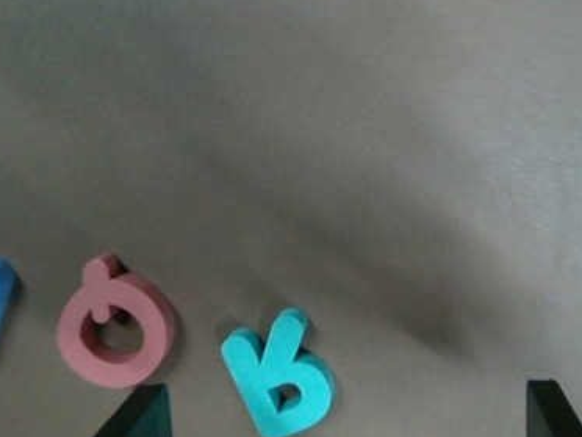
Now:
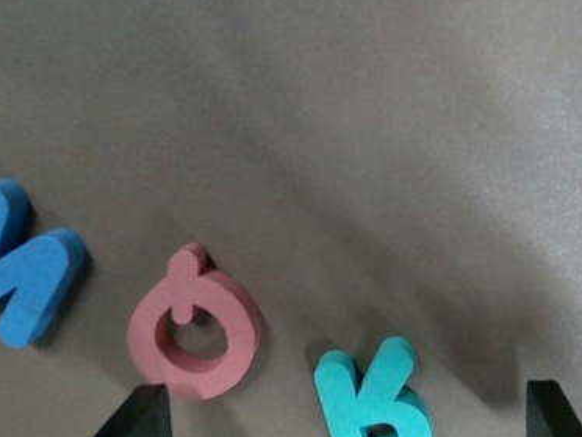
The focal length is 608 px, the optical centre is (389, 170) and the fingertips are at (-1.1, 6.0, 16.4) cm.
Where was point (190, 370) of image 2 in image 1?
[117, 362]
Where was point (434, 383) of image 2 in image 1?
[328, 342]
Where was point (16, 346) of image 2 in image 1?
out of view
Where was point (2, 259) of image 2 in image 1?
out of view
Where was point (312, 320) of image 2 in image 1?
[217, 304]
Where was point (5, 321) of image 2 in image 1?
out of view
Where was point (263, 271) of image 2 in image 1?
[171, 268]
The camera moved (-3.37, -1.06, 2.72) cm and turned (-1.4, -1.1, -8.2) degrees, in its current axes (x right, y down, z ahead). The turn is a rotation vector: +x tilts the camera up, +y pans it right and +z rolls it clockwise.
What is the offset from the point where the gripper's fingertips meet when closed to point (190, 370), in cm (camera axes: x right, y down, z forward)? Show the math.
Same point in image 1: (117, 362)
Lens distortion: small
Without the rotation = (117, 362) rotated by (1.4, 1.1, 8.2) degrees = (109, 305)
Disparity in x = 109 − 190 = -81 px
Pixels from centre = 109 − 389 = -280 px
Depth = (focal length × move right − pixels from centre × move ahead) ÷ disparity = (608 × (-3.37) − (-280) × 2.72) ÷ (-81) = (-2048.96 − (-761.6)) ÷ (-81) = -1287.36 ÷ (-81) = 15.9 cm
Right of the camera = (x − centre x) × depth ÷ focal length = (190 − 389) × 15.9 ÷ 608 = -5.2 cm
Down from the camera = (y − centre y) × depth ÷ focal length = (370 − 170) × 15.9 ÷ 608 = 5.2 cm
From the fingertips = (right, down, depth) − fingertips = (-5.2, 5.2, 15.9) − (-1.1, 6.0, 16.4) = (-4.1, -0.8, -0.5) cm
Is that point where the fingertips would close? maybe
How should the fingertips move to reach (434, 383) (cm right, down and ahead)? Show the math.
Same point in image 1: (328, 342)
Lens distortion: small
Without the rotation = (328, 342) rotated by (1.4, 1.1, 8.2) degrees = (317, 316)
Disparity in x = 317 − 434 = -117 px
Pixels from centre = 317 − 389 = -72 px
Depth = (focal length × move right − pixels from centre × move ahead) ÷ disparity = (608 × (-3.37) − (-72) × 2.72) ÷ (-117) = (-2048.96 − (-195.84)) ÷ (-117) = -1853.12 ÷ (-117) = 15.8 cm
Right of the camera = (x − centre x) × depth ÷ focal length = (434 − 389) × 15.8 ÷ 608 = 1.2 cm
Down from the camera = (y − centre y) × depth ÷ focal length = (383 − 170) × 15.8 ÷ 608 = 5.5 cm
From the fingertips = (right, down, depth) − fingertips = (1.2, 5.5, 15.8) − (-1.1, 6.0, 16.4) = (2.3, -0.5, -0.6) cm
Is that point where the fingertips would close? maybe
